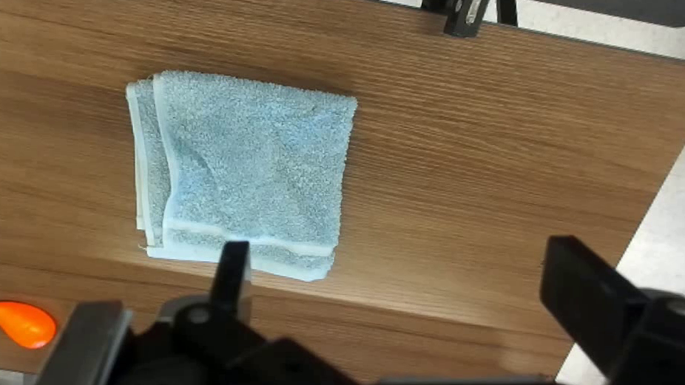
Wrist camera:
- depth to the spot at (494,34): 421 mm
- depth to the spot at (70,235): 500 mm
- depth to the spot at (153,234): 488 mm
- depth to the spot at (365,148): 462 mm
